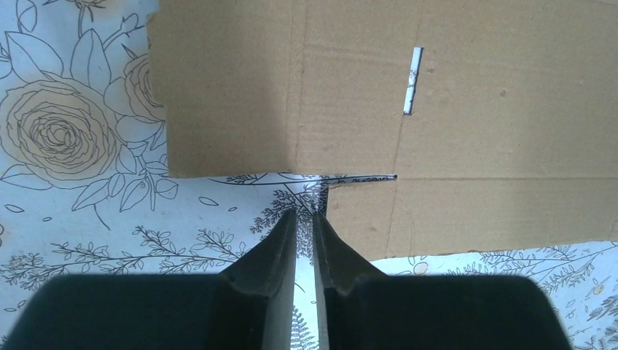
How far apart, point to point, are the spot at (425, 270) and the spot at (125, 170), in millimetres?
167 mm
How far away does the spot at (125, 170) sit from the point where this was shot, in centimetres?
12.7 cm
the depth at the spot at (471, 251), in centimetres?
18.9 cm
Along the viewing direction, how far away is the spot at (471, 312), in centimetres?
3.1 cm
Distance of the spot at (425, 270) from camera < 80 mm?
No
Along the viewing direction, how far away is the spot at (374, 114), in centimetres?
14.3 cm
